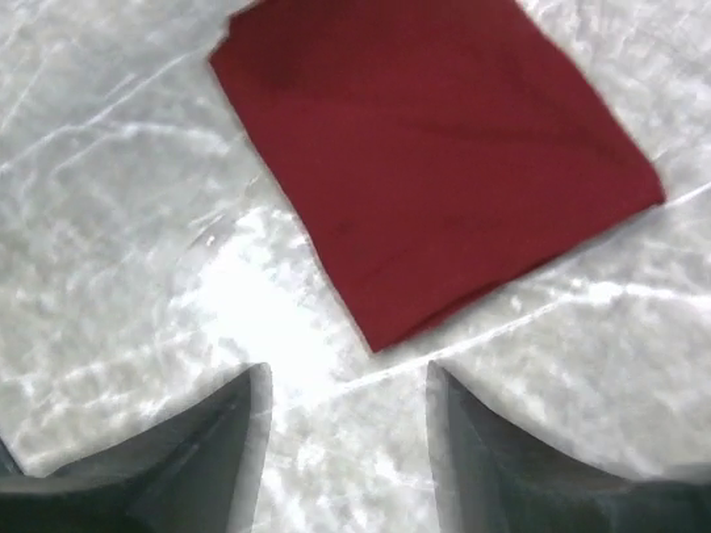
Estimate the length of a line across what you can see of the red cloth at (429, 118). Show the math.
Physical span ≈ 20.5 cm
Edges: (288, 195), (556, 50)
Apparent span = √((556 − 288)² + (195 − 50)²) = 305 px
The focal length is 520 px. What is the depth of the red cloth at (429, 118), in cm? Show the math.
Distance = focal length × physical span / apparent span = 520 × 20.5 / 305 = 35.0 cm
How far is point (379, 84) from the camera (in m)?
0.360
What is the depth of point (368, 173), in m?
0.360
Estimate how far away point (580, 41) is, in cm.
34.0
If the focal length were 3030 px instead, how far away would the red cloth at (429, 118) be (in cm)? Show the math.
Distance = focal length × physical span / apparent span = 3030 × 20.5 / 305 = 203.7 cm
